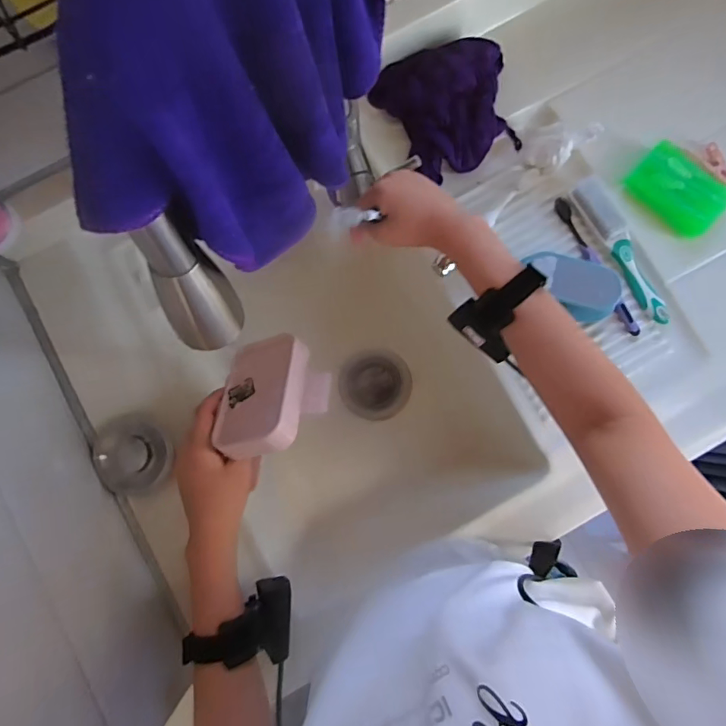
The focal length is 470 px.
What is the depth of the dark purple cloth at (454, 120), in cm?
54.9
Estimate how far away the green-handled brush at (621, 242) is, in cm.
53.9
